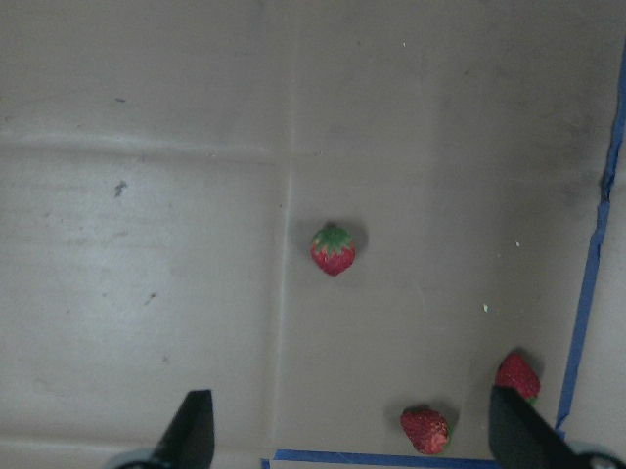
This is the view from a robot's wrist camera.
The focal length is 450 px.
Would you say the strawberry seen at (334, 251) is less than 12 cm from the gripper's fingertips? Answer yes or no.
no
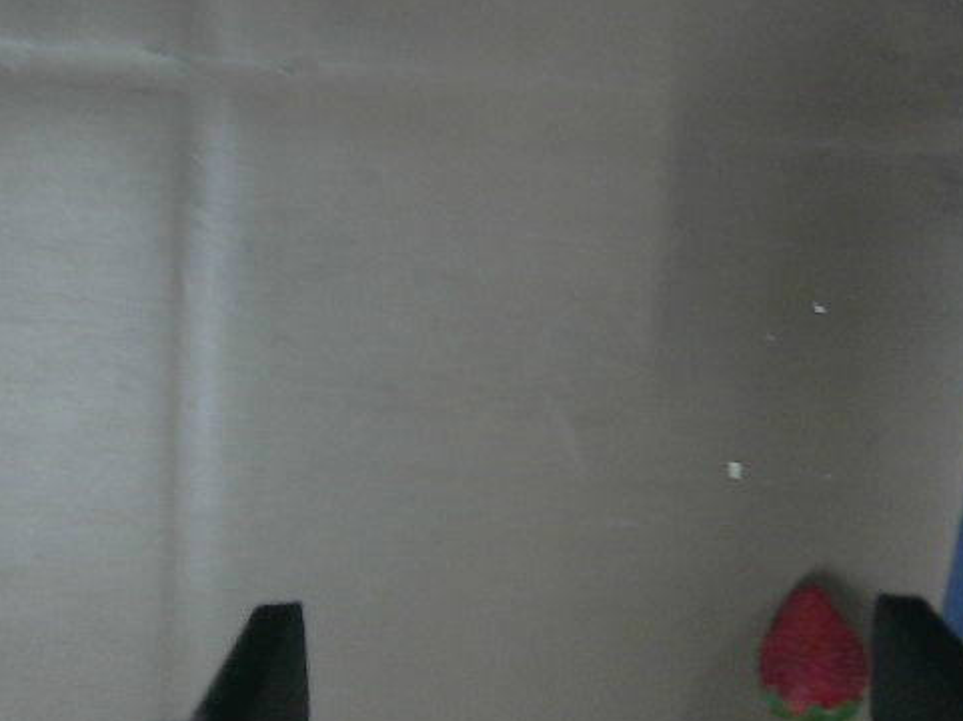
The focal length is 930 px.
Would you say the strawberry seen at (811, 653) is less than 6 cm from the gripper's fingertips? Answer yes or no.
no
